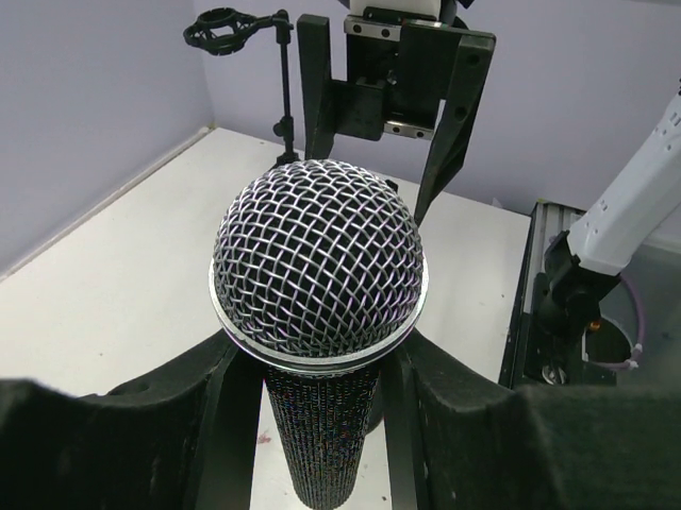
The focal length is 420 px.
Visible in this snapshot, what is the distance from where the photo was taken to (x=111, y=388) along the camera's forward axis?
502mm

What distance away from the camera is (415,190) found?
82.2cm

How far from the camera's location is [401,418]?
0.083 metres

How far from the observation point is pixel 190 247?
26.72 inches

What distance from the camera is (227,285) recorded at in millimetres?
91

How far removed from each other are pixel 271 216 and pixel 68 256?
70.1 centimetres

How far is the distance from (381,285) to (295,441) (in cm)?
8.7

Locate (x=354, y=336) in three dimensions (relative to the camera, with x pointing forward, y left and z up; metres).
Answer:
(0.091, -0.003, -0.017)

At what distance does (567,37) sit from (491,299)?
0.409 metres

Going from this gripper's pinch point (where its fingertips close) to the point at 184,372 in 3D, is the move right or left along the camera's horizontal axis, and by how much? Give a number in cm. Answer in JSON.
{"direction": "left", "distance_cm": 2.6}

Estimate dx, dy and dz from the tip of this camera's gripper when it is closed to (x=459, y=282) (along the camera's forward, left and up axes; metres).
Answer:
(0.505, -0.188, -0.016)

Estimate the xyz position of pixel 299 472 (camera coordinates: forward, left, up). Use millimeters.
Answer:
(176, 19, -90)

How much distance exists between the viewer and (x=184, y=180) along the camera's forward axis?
0.807 meters

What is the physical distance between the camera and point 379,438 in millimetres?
476

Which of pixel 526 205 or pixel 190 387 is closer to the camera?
pixel 190 387

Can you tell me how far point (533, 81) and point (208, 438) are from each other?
75.9 centimetres

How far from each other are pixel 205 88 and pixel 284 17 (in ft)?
1.464

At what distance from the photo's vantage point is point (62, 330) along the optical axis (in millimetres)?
555

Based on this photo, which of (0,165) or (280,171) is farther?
(0,165)

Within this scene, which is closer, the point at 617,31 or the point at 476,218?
the point at 617,31

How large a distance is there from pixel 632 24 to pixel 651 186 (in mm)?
328

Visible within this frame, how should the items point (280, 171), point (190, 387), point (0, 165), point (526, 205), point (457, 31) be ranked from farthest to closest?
point (526, 205) > point (0, 165) > point (457, 31) > point (280, 171) > point (190, 387)

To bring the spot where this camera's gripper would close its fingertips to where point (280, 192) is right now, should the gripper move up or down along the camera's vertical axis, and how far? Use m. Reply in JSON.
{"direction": "up", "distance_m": 0.033}

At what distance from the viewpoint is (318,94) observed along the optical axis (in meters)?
0.293

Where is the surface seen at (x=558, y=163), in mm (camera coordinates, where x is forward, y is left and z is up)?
(744, -386, 175)

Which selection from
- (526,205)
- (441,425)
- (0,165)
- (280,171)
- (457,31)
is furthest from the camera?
(526,205)

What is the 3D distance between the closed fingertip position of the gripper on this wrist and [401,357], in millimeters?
58
